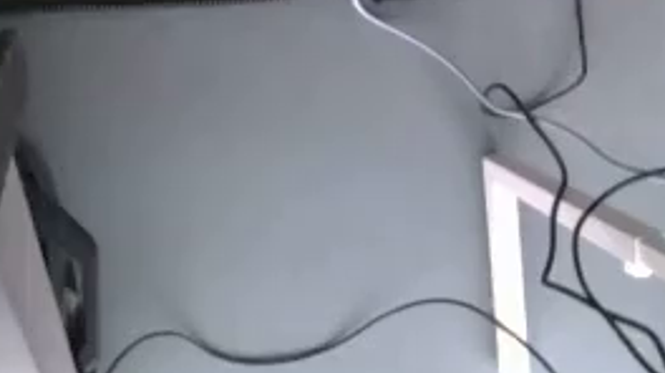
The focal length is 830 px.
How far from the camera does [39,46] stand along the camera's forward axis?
3.391ft

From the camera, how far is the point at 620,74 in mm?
1292

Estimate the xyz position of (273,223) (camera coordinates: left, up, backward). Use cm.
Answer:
(8.9, -5.0, -120.9)

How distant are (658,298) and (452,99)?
1.698ft

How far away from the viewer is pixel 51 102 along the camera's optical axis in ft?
3.50

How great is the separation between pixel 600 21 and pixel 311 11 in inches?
17.97

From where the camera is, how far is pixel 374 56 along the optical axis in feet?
3.89

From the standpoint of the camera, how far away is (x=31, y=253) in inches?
34.02

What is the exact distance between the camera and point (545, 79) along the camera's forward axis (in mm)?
1264

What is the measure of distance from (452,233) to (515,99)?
226 mm

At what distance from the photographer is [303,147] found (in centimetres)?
119.4

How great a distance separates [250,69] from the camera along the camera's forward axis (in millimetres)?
1137

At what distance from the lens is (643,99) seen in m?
1.31

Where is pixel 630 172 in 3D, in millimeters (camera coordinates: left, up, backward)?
(-472, 26, -1340)

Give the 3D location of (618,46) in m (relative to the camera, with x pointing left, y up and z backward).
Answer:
(-0.440, 0.219, -1.278)

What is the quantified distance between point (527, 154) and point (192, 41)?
547 millimetres

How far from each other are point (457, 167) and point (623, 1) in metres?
0.36
